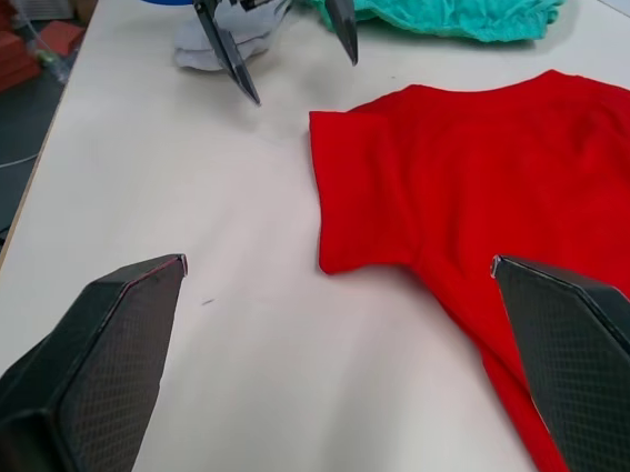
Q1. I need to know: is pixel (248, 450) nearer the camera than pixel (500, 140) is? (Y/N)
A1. Y

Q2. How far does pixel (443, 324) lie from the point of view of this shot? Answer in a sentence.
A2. Seen from the camera, pixel (443, 324) lies at a depth of 21.2 centimetres.

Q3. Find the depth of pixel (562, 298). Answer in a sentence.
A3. Looking through the camera, pixel (562, 298) is about 7.5 centimetres away.

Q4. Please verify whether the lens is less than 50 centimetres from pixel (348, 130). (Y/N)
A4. Y

